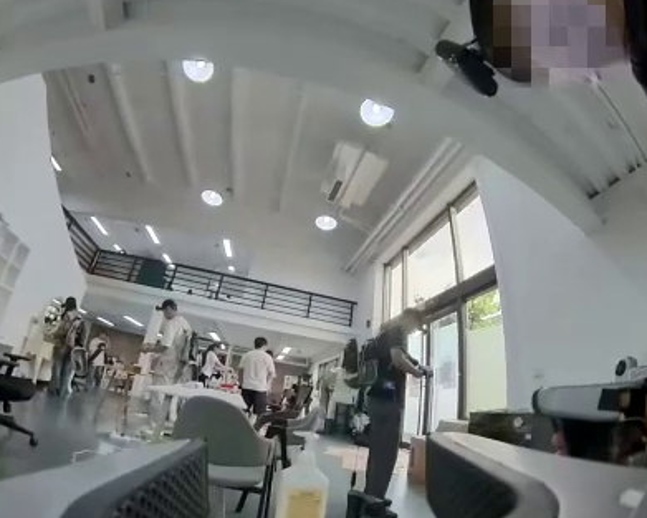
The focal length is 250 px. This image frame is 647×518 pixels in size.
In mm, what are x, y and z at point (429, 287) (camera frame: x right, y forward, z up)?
(2117, 4737, -507)

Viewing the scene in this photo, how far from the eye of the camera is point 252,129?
5.591 m

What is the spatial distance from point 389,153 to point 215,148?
422.3cm

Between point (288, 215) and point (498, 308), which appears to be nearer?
point (498, 308)

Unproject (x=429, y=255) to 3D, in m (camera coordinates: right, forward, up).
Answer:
(2.232, 5.093, 0.126)

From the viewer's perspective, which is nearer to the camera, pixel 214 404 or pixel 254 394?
pixel 214 404

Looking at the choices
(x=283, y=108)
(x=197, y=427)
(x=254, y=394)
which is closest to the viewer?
(x=197, y=427)

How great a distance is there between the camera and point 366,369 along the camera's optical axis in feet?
5.506

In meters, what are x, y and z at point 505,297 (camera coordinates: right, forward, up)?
(2.160, 2.544, -0.361)

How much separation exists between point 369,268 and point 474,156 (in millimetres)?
3964

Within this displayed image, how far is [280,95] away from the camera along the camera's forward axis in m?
4.862

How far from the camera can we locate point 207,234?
6886mm

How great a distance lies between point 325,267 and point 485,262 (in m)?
4.663

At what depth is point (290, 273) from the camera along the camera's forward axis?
7.121m

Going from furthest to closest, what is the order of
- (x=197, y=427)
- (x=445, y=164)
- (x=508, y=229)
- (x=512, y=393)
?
(x=445, y=164) > (x=508, y=229) > (x=512, y=393) > (x=197, y=427)

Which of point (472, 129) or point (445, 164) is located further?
point (445, 164)

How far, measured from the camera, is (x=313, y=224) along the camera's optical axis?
25.380 feet

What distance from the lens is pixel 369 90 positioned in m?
1.281

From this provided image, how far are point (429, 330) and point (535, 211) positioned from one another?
8.927 feet

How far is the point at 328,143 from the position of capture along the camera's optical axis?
5.562 meters

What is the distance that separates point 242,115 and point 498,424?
669.2cm

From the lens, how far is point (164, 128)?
543.9 centimetres

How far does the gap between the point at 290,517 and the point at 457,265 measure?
4.371m
